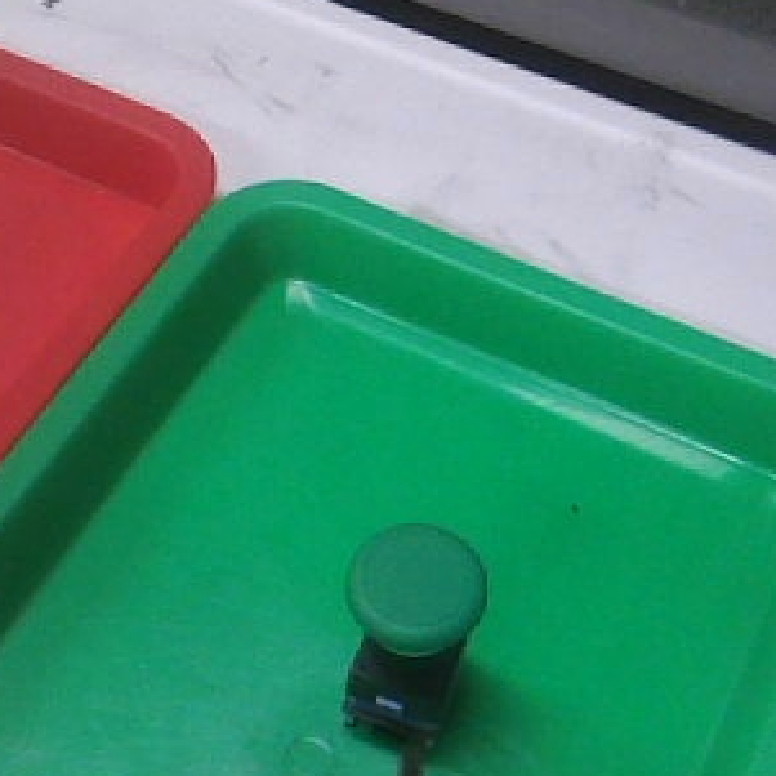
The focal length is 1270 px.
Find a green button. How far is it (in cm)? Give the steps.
Pixel: (413, 578)
Endpoints: (349, 590), (485, 590)
Size in the image = 485 − 349 = 136 px
True size ≈ 3.6 cm
Depth = focal length × true size / size in the image = 1270 × 3.6 / 136 = 33.6 cm
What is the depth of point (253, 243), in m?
0.467
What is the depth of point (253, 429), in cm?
44.7
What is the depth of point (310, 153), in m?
0.523
